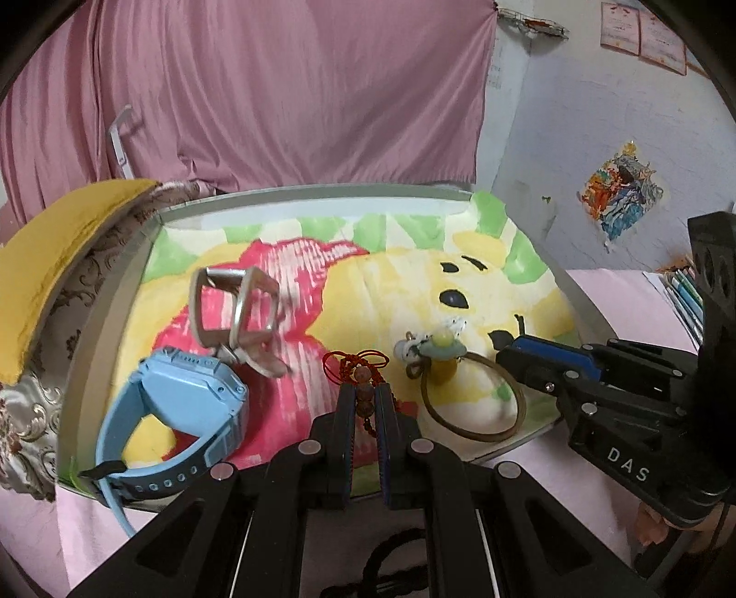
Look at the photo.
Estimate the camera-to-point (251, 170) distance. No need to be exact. 97cm
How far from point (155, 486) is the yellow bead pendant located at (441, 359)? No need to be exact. 14cm
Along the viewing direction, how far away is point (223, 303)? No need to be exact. 17cm
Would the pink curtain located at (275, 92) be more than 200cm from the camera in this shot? no
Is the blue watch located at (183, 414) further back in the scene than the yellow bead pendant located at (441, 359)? no
